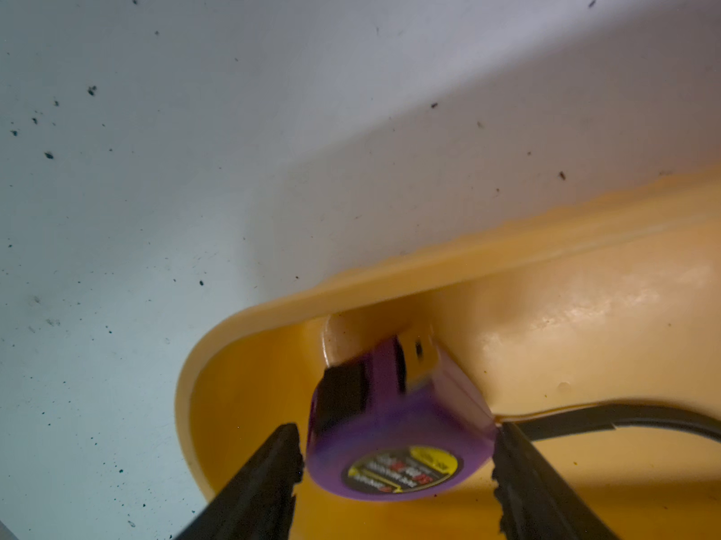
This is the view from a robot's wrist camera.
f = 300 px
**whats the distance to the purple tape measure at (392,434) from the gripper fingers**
0.3 cm, roughly.

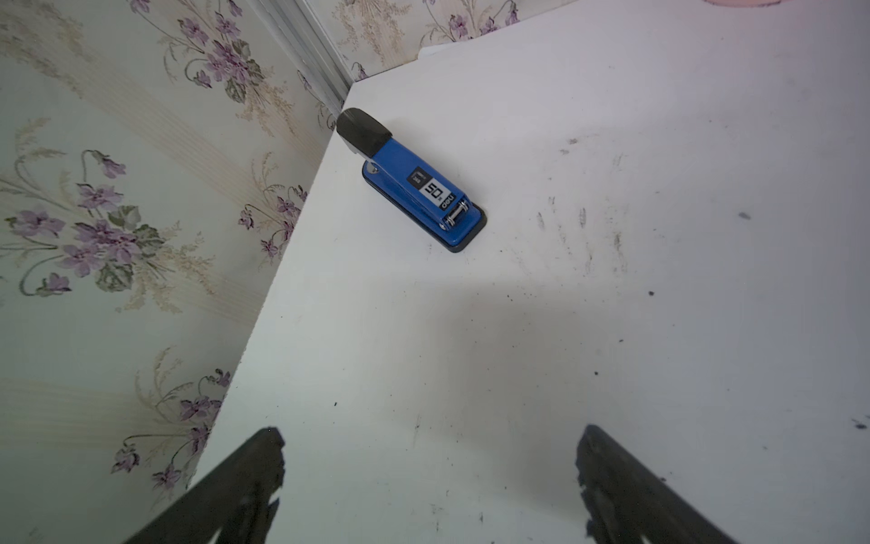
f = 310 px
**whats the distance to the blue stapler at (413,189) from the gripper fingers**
15.4 cm, roughly.

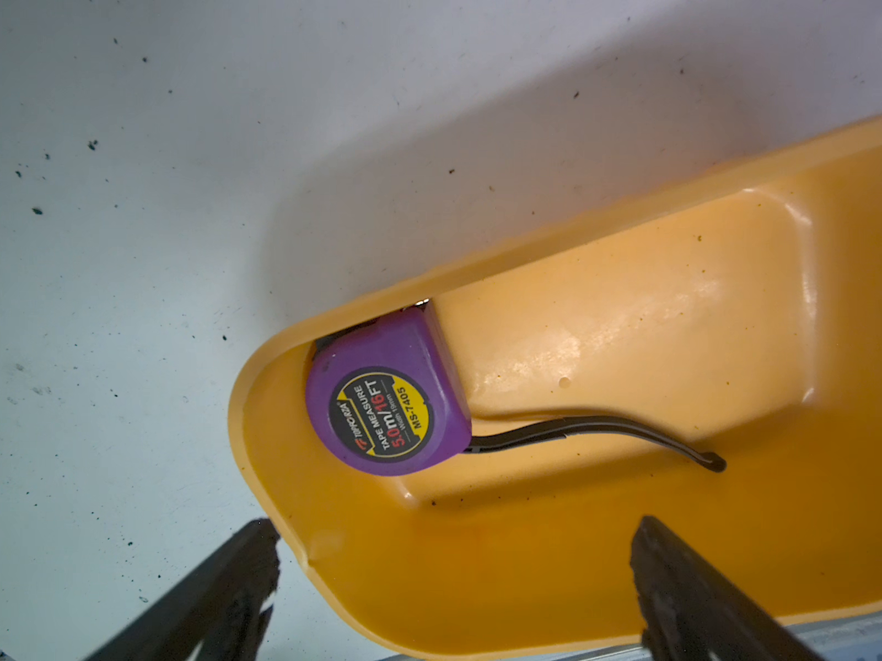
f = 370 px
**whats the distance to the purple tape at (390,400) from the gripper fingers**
7.4 cm, roughly.

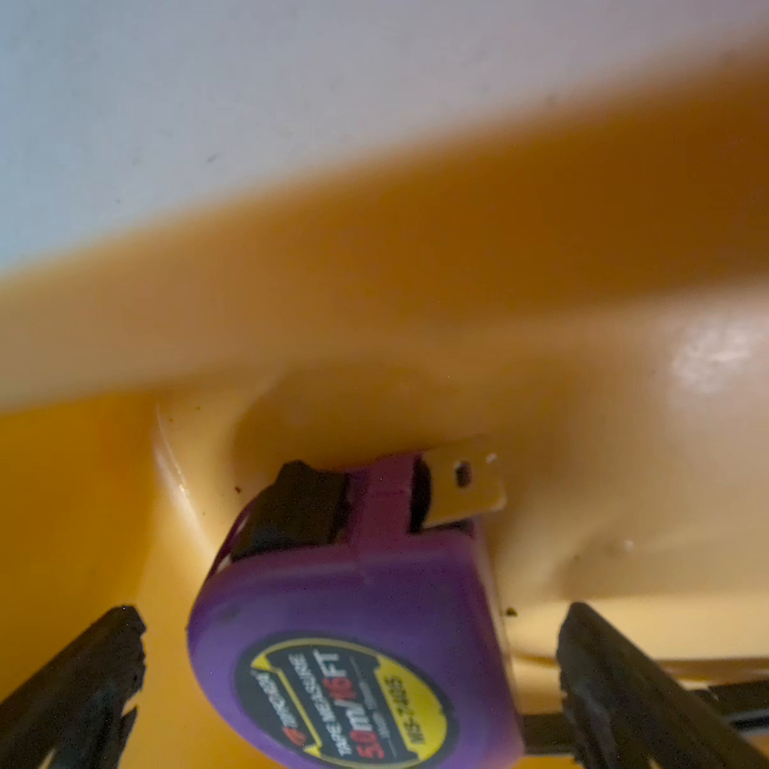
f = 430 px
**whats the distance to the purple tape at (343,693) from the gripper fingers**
1.4 cm, roughly.

